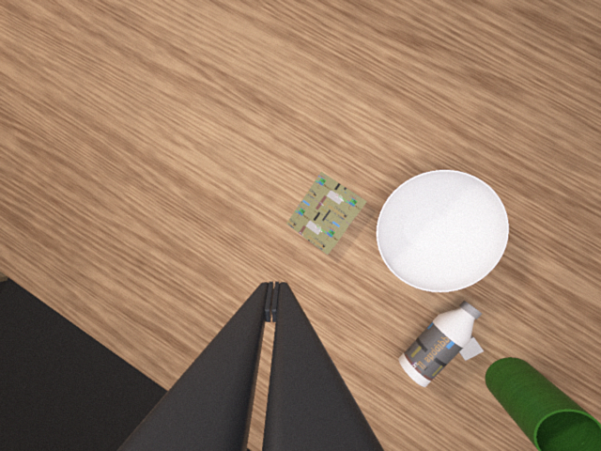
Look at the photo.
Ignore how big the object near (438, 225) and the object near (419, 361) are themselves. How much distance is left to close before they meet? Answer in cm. 4.8
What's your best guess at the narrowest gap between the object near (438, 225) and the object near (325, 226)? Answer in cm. 3.7
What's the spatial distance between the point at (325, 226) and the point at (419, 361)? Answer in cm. 27.3
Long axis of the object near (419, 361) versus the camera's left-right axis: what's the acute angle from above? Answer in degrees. 54
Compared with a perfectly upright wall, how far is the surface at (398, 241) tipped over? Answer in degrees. 54
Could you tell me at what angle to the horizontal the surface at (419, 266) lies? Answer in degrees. 41
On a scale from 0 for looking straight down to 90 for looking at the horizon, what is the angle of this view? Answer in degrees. 10
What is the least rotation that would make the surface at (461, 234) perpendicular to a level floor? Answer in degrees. 54
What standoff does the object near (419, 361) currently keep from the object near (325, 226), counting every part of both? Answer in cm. 21.3
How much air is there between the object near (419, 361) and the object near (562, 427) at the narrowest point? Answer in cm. 8.3
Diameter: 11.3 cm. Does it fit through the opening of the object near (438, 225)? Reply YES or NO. YES
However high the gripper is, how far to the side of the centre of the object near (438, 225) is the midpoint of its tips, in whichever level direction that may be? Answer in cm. 18.3
